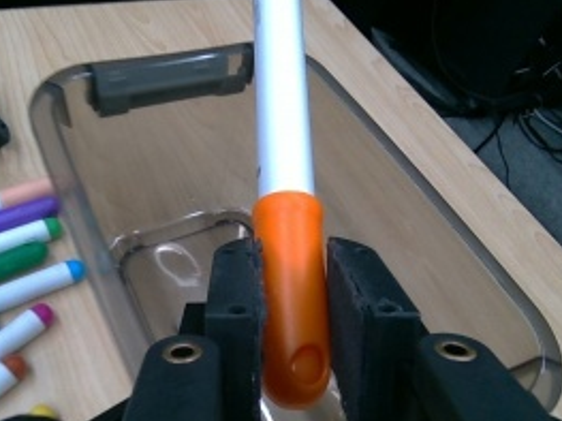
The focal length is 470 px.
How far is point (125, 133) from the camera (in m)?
0.268
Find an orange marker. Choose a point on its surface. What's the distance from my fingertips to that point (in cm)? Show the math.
Where the fingertips would meet: at (290, 271), depth ≈ 11.2 cm
Orange marker: at (287, 208), depth ≈ 11.8 cm
Forward = object depth - fingertip depth = 11.8 - 11.2 = 0.6 cm
Right of the fingertips ≈ 0.0 cm
Down from the fingertips ≈ -1.6 cm
Total distance = sqrt(forward^2 + right^2 + down^2) = sqrt(0.6^2 + 0.0^2 + (-1.6)^2) = 1.7 cm
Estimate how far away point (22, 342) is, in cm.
26.7
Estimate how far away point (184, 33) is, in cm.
48.6
